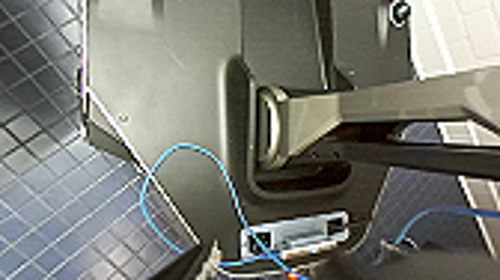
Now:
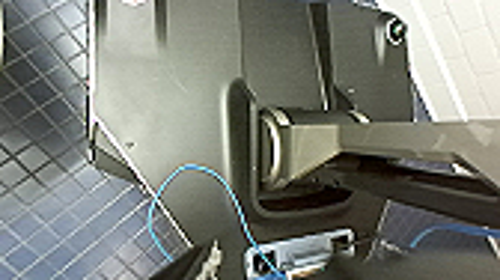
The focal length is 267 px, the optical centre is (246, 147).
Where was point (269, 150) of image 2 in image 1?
[266, 129]
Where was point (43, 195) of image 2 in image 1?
[34, 165]
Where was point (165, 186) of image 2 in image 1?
[159, 163]
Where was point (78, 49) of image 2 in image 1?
[70, 15]
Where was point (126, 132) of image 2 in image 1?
[120, 106]
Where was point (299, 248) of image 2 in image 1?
[292, 230]
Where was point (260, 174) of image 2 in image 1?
[257, 153]
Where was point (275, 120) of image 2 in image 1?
[274, 98]
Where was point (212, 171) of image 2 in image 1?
[207, 150]
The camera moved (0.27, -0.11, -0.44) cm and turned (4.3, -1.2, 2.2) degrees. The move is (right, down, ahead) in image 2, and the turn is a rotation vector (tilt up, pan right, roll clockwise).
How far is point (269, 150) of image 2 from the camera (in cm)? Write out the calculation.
Same point in image 1: (266, 129)
Lens distortion: small
With the camera's turn undone = (266, 129) rotated by (-4.3, 1.2, -2.2) degrees = (271, 148)
Disparity in x = 271 - 269 = 2 px, too small to triangulate
Estimated depth ≈ 39.2 cm
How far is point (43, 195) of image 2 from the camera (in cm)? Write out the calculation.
Same point in image 1: (34, 165)
Lens distortion: small
With the camera's turn undone = (34, 165) rotated by (-4.3, 1.2, -2.2) degrees = (42, 193)
Disparity in y = 193 - 195 = -2 px, too small to triangulate
Estimated depth ≈ 62.1 cm
